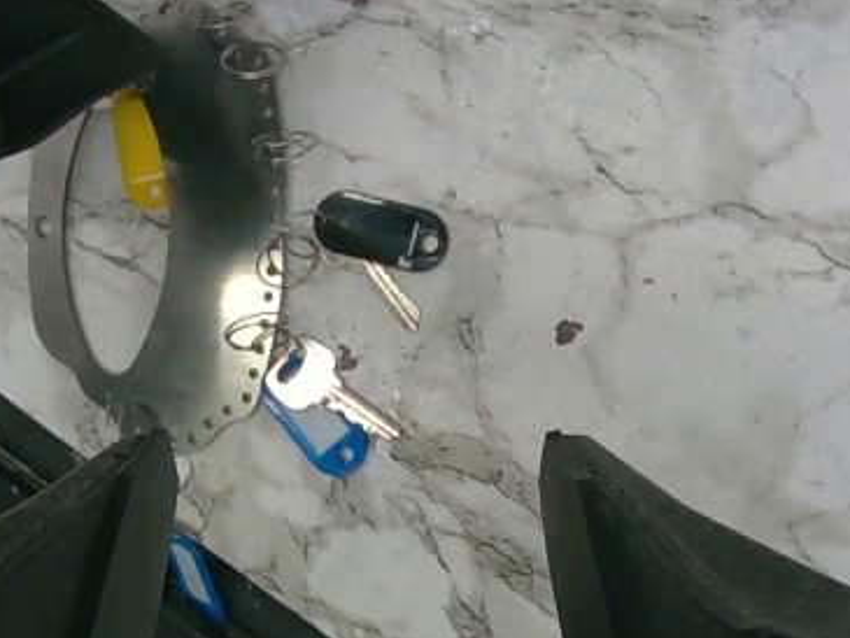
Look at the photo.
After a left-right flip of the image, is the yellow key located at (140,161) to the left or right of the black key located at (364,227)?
right
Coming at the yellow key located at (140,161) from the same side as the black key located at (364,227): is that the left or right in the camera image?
right
